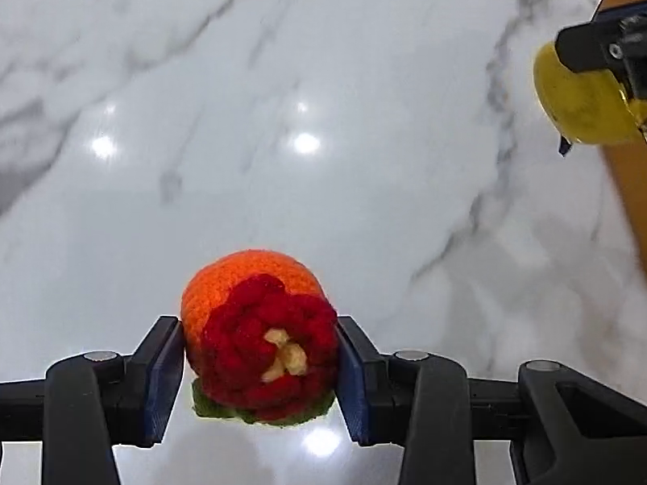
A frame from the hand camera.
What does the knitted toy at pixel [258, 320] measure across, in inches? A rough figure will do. 1
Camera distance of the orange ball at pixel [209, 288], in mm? 120
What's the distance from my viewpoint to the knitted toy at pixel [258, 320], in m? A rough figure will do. 0.11
